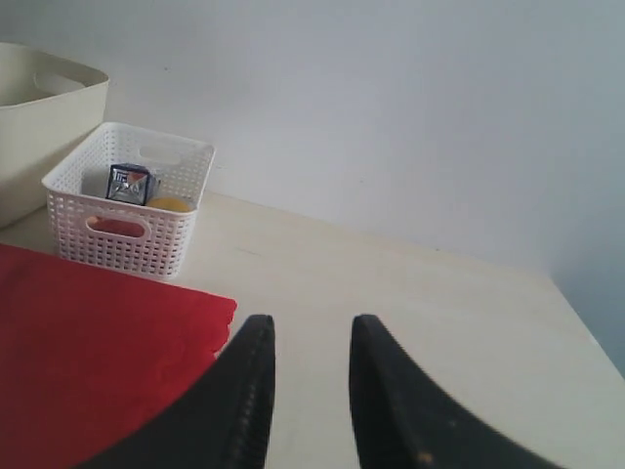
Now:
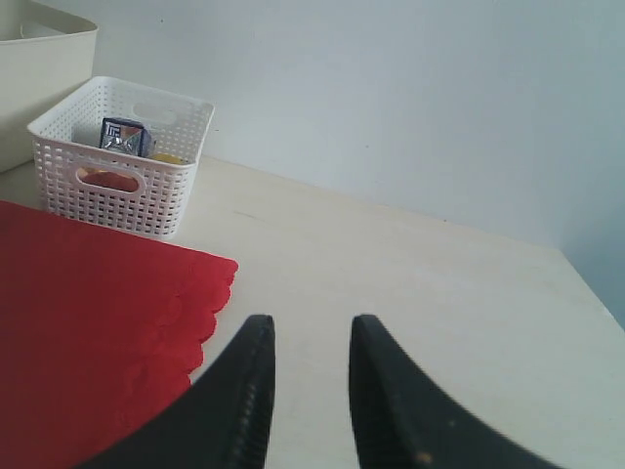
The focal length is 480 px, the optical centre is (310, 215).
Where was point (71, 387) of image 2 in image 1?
[82, 429]
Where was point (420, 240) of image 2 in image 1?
[413, 272]
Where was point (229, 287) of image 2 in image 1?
[229, 326]
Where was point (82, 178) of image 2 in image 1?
[91, 225]
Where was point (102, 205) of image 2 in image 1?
[109, 249]
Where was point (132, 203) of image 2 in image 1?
[138, 247]
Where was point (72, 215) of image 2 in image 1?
[82, 258]
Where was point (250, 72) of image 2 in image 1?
[249, 115]
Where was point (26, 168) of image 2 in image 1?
[40, 214]
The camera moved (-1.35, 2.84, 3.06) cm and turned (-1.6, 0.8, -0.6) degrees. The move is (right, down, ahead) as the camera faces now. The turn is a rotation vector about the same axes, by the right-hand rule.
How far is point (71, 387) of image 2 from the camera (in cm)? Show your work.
Match in image 1: (82, 429)
Lens distortion: small
With the camera's turn undone = (82, 429) rotated by (1.6, -0.8, 0.6) degrees = (74, 412)
Parallax in y = 412 − 387 = 25 px
Pixels from centre = 412 − 215 = 197 px
Depth = (focal length × move down − pixels from centre × move ahead) ÷ parallax = (480 × 2.84 − 197 × 3.06) ÷ 25 = (1363.2 − 602.82) ÷ 25 = 760.38 ÷ 25 = 30.4 cm
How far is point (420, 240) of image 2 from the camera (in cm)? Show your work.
Match in image 1: (413, 272)
Lens distortion: small
With the camera's turn undone = (413, 272) rotated by (1.6, -0.8, 0.6) degrees = (405, 259)
Parallax in y = 259 − 240 = 19 px
Pixels from centre = 259 − 215 = 44 px
Depth = (focal length × move down − pixels from centre × move ahead) ÷ parallax = (480 × 2.84 − 44 × 3.06) ÷ 19 = (1363.2 − 134.64) ÷ 19 = 1228.56 ÷ 19 = 64.7 cm
